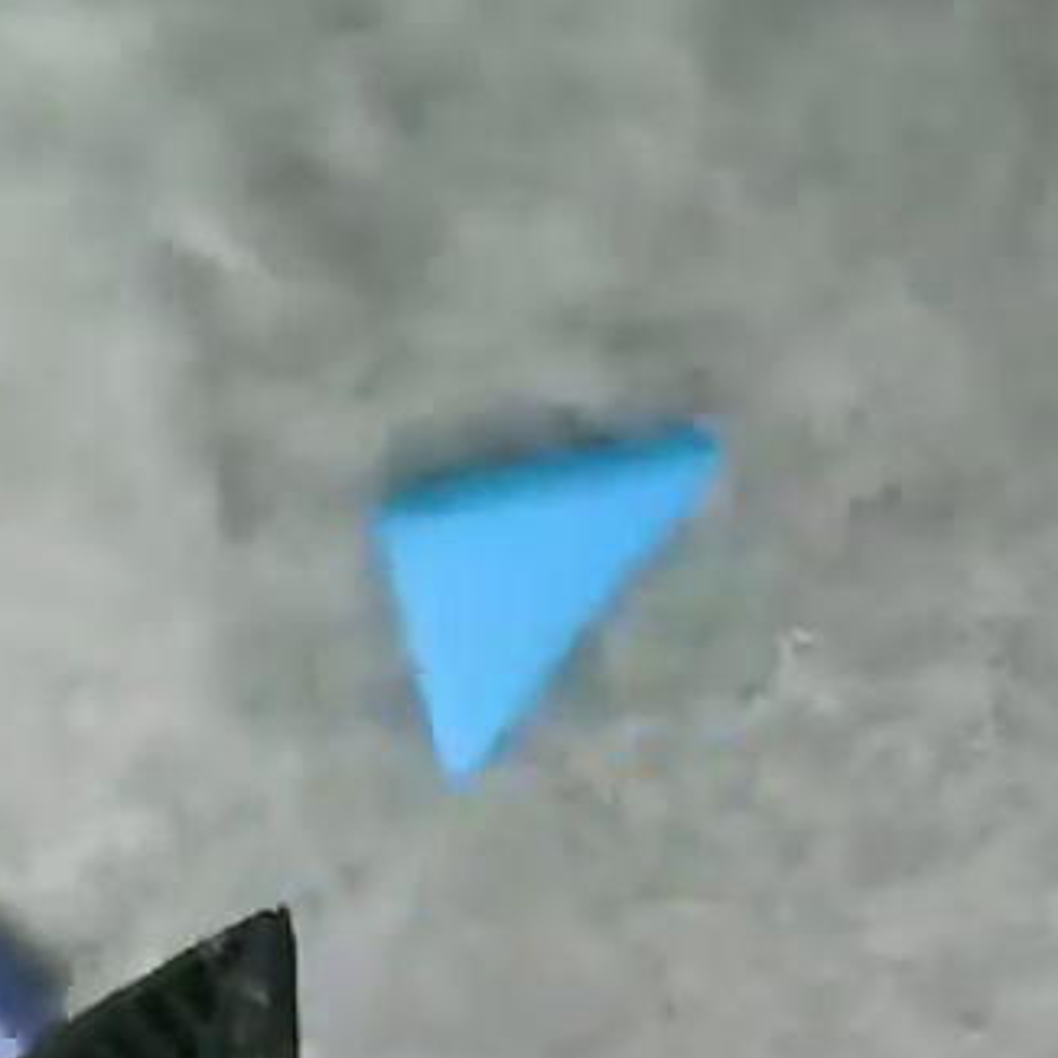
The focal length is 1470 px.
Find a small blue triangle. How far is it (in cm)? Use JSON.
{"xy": [515, 555], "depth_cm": 14.9}
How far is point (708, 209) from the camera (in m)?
0.138
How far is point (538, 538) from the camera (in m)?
0.148
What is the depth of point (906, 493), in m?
0.152
